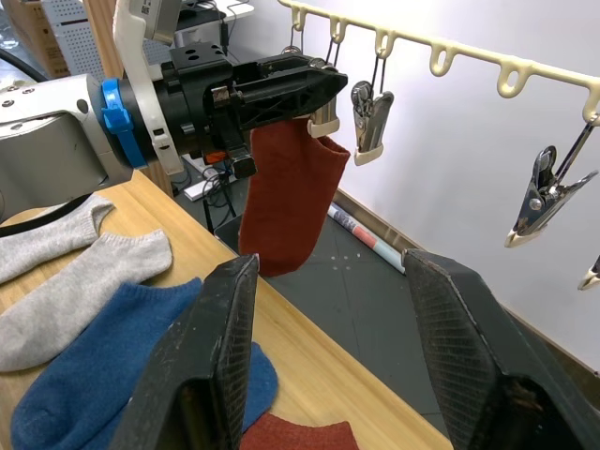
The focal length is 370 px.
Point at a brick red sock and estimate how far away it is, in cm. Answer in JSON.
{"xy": [301, 166], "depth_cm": 32.4}
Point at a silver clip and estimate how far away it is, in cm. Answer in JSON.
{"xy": [547, 196], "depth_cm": 19.1}
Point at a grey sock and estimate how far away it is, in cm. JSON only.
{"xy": [38, 327], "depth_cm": 32.3}
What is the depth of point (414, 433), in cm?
29.5
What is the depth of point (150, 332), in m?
0.33
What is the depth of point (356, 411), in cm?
30.4
